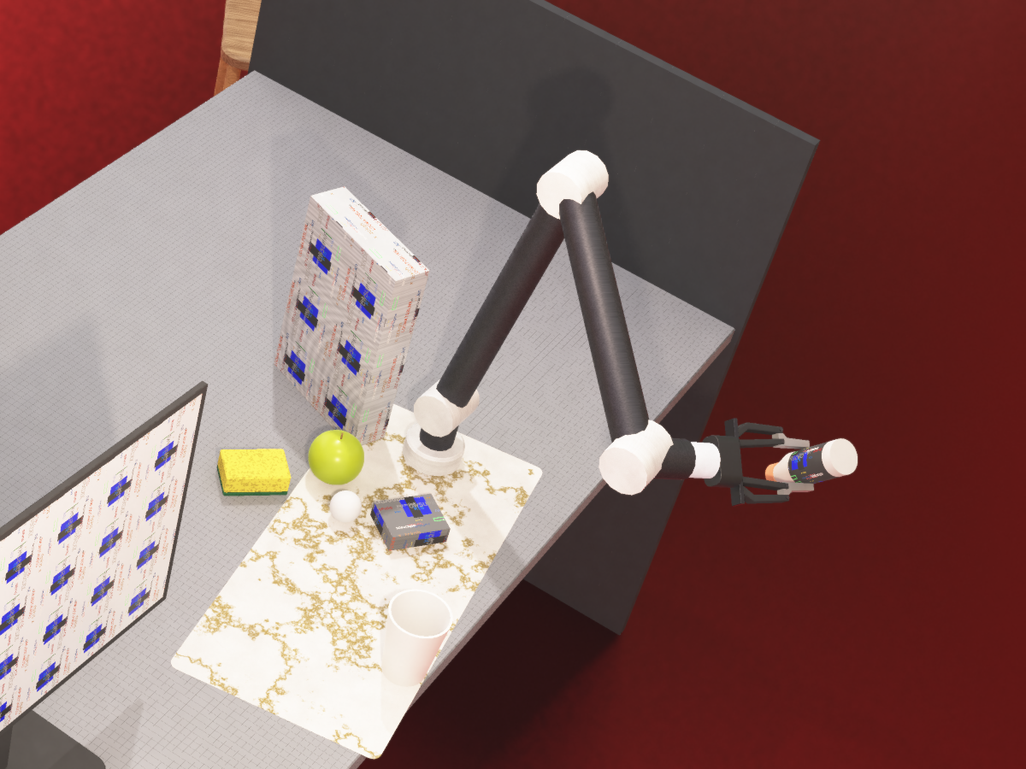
- Please tell me the depth of the sponge at <253, 472> as seen from the camera.
- 9.4 feet
- Tell me the distance from the camera to the box at <350, 315>.
- 9.6 feet
- Which one is closer up, the point at <344, 364> or the point at <689, 766>?
- the point at <344, 364>
- What is the range offset of the point at <436, 285> behind the point at <78, 467>?
- 1.6 feet
- I'm trying to figure out if the ball at <345, 506> or the point at <944, 255> is closer to the camera. Which?
- the ball at <345, 506>
- Which one is closer up, the cup at <414, 635> or the point at <961, 433>?
- the cup at <414, 635>
